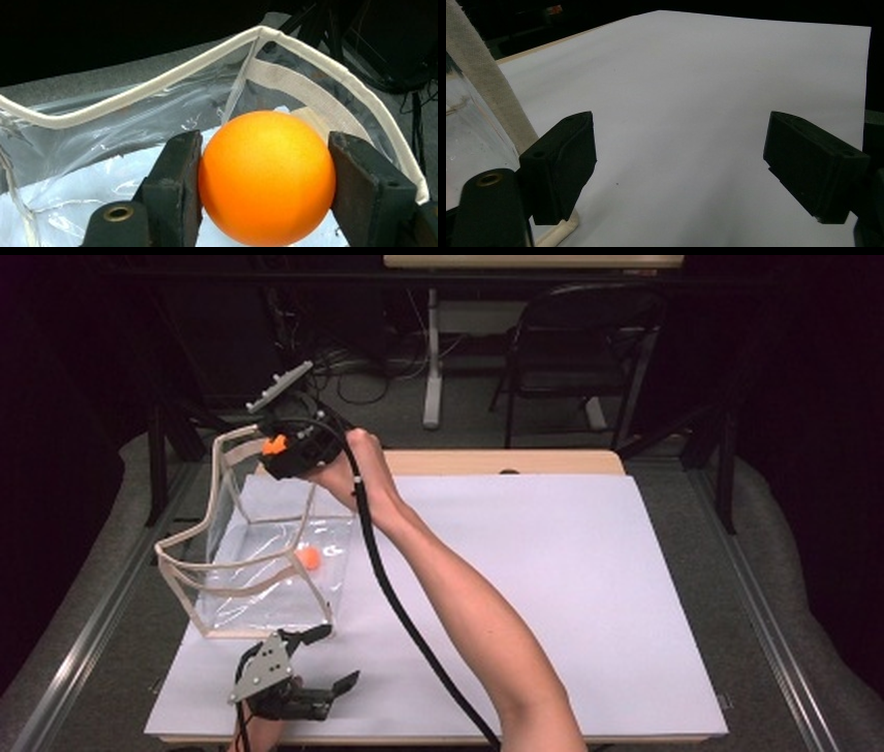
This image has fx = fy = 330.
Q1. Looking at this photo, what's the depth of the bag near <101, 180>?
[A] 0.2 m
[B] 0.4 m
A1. B

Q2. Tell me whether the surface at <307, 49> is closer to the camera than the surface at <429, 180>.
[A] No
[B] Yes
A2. B

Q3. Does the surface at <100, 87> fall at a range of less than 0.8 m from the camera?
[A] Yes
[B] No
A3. B

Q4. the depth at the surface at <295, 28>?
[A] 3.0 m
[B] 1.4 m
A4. B

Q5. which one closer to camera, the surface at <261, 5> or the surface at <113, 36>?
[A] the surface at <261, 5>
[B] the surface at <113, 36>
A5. B

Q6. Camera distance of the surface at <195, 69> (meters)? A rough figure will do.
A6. 0.2 m

